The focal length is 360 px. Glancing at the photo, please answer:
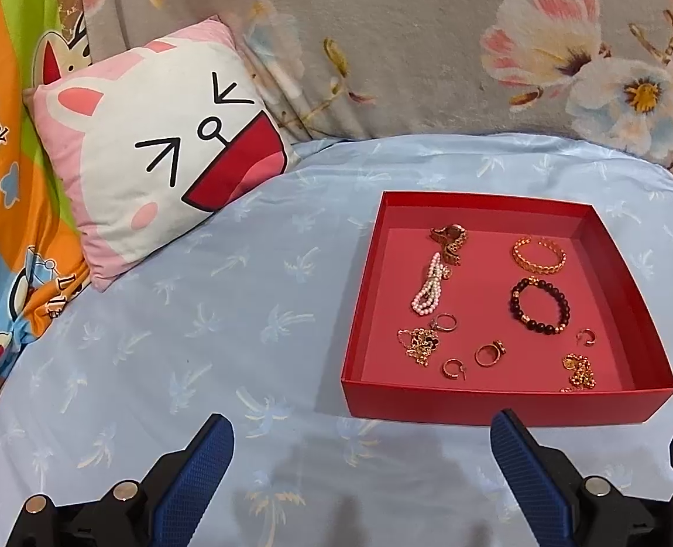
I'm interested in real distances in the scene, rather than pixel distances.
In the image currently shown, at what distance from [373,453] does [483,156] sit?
423mm

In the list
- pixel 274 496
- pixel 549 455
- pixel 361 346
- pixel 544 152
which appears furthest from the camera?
pixel 544 152

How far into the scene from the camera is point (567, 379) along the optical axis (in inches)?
9.22

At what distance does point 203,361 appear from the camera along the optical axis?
1.004 feet

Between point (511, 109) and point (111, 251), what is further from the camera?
point (511, 109)

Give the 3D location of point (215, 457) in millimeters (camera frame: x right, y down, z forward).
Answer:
(-36, 51, 89)

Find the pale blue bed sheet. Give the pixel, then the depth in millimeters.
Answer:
(195, 344), 324 millimeters

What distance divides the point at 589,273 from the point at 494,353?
0.162 metres

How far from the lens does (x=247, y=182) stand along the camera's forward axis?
50.6 centimetres

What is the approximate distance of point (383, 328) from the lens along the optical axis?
1.000 ft

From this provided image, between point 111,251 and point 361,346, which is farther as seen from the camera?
point 111,251

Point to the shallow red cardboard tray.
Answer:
(505, 402)

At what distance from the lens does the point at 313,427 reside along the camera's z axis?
0.245 metres

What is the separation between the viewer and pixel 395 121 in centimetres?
55.4

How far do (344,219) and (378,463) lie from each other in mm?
299

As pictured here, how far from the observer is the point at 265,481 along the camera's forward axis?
21.6 centimetres

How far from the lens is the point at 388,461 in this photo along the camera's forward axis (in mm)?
216

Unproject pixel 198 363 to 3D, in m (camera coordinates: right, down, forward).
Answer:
(-0.127, 0.079, 0.305)

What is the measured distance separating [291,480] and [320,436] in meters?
0.039
